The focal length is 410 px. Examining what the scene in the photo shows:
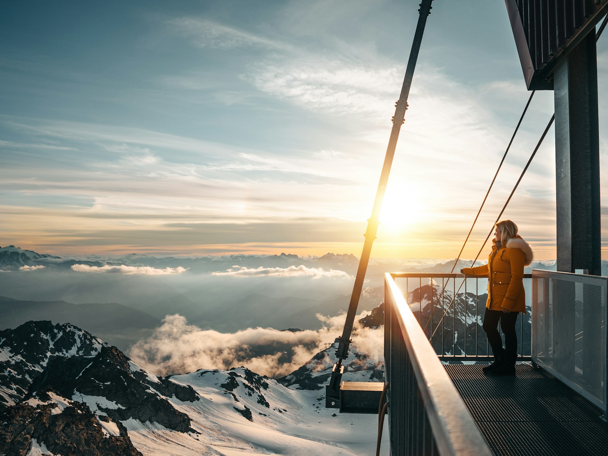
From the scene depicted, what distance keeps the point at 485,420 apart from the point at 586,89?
187 inches

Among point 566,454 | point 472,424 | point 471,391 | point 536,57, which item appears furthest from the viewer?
point 536,57

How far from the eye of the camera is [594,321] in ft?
13.5

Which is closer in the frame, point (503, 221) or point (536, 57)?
point (503, 221)

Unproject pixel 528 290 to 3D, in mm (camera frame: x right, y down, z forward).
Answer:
(3449, 963, 6146)

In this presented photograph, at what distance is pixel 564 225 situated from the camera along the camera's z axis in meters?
5.75

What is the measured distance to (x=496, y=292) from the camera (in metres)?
5.17

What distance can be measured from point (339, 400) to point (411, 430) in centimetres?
709

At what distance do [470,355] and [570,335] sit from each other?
1.96 meters

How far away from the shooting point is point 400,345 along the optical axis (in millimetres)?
2687

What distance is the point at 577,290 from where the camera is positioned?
449 centimetres

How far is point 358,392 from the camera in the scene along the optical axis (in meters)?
8.22

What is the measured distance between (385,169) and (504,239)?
4905mm

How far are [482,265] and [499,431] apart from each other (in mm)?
2561

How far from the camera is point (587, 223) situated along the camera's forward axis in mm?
5479

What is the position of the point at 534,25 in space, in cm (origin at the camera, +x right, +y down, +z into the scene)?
(373, -326, 648)

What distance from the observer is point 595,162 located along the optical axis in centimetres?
556

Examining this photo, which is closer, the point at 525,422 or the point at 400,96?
the point at 525,422

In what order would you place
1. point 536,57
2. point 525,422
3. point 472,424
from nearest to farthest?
point 472,424 < point 525,422 < point 536,57

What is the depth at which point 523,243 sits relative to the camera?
5.02m

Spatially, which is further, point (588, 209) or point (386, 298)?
point (588, 209)

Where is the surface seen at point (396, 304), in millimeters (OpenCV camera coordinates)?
(564, 460, 2452)

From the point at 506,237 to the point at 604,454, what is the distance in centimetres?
258
